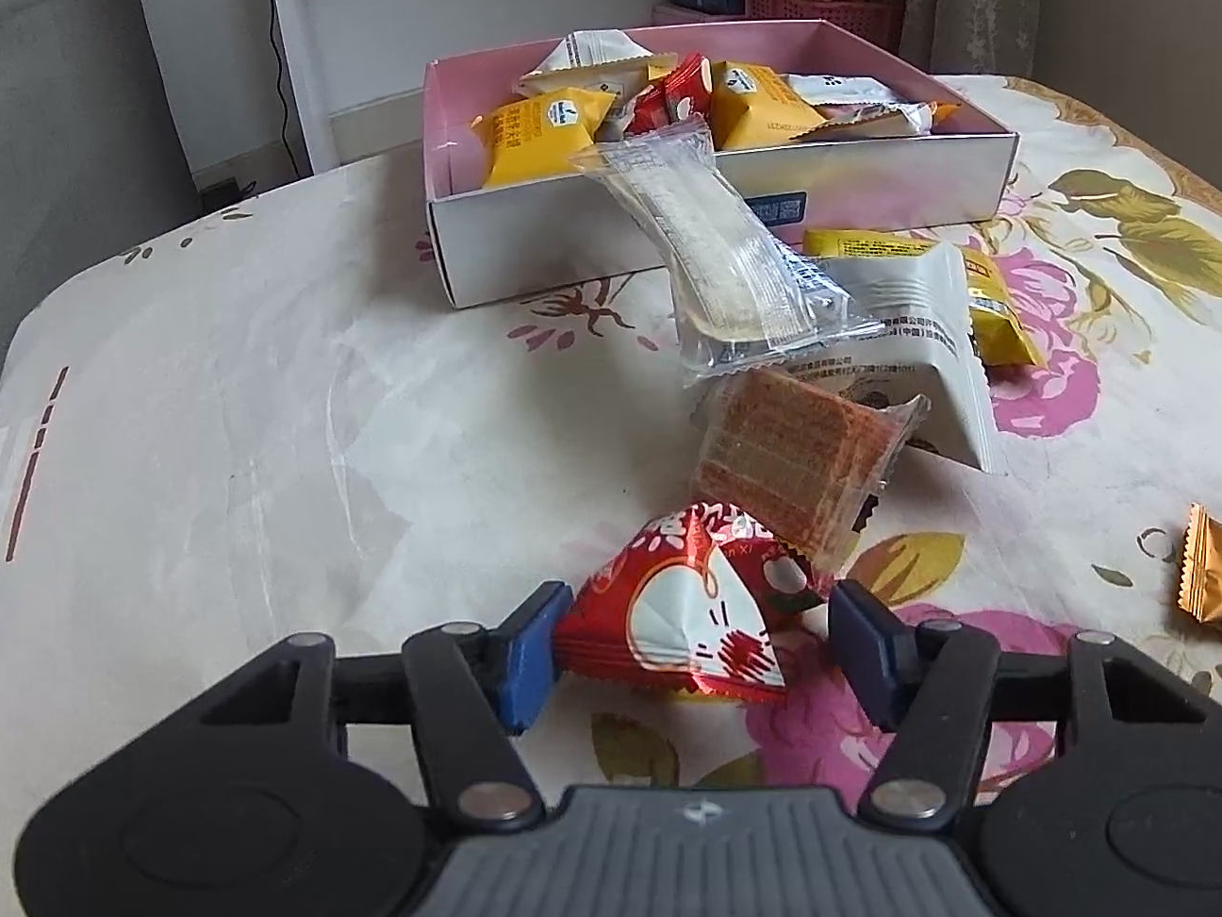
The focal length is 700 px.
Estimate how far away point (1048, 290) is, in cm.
27.0
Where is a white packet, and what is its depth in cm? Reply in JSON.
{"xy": [750, 300], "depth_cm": 17.3}
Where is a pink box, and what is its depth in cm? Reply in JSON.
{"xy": [555, 232], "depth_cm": 24.1}
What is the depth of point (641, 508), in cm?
19.3
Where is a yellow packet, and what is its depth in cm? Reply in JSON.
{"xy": [529, 138], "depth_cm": 26.3}
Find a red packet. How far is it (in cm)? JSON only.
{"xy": [666, 615], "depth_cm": 13.1}
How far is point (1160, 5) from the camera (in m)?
0.67
